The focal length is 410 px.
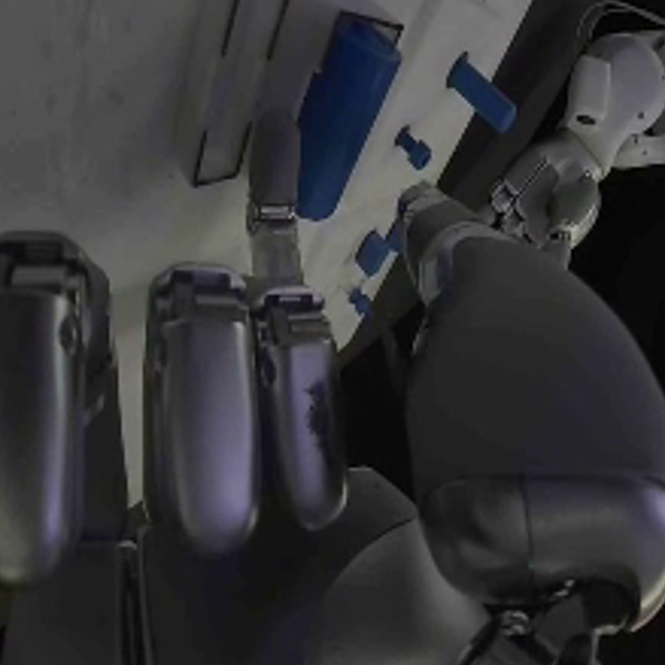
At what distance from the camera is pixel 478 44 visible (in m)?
0.22

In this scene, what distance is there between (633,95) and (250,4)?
43.0 centimetres

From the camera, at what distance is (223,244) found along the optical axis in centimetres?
17.5

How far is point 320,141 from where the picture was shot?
13.1cm

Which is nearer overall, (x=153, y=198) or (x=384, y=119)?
(x=153, y=198)

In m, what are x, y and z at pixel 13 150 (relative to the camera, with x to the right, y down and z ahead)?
(-0.081, -0.033, 0.080)

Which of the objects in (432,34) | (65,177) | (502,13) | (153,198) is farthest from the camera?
(502,13)

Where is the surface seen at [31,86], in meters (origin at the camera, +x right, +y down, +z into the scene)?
(-0.072, -0.043, 0.073)

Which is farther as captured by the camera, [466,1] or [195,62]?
[466,1]

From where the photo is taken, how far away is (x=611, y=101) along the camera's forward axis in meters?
0.34

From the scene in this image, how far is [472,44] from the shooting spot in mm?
213

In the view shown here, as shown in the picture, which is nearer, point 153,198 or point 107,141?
point 107,141

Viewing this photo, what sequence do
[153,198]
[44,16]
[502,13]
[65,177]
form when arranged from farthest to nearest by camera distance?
[502,13], [153,198], [65,177], [44,16]

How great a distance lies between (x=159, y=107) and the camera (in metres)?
0.11

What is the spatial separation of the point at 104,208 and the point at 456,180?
0.37 m

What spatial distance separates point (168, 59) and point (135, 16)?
16 mm

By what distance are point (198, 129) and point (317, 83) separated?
0.132 feet

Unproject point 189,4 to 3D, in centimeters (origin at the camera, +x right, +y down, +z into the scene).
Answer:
(-3.9, -6.8, 9.0)

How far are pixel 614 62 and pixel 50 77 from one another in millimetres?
483

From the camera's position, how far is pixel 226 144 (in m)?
0.12

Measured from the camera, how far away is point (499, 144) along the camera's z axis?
18.03 inches

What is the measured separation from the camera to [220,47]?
96 mm

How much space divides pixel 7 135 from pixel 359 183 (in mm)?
181
